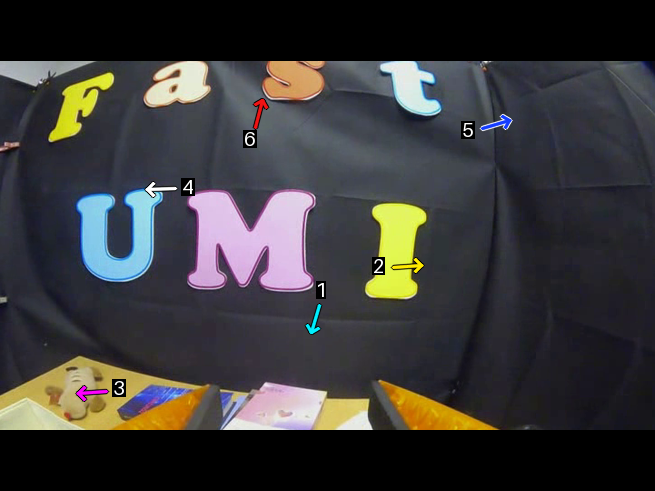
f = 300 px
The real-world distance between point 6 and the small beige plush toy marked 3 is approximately 108 cm.
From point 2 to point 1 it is 40 cm.
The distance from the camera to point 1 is 82 cm.
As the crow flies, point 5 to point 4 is 122 cm.
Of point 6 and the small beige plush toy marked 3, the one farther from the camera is point 6.
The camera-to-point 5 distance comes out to 82 cm.
